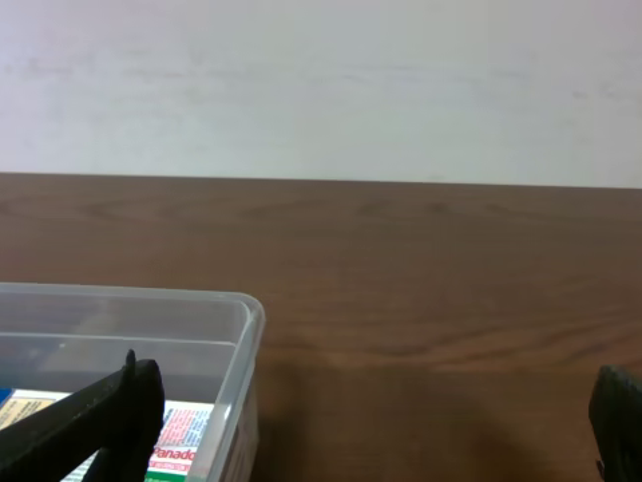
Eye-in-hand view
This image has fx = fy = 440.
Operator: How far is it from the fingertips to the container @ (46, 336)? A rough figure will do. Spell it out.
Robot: Twenty-five centimetres
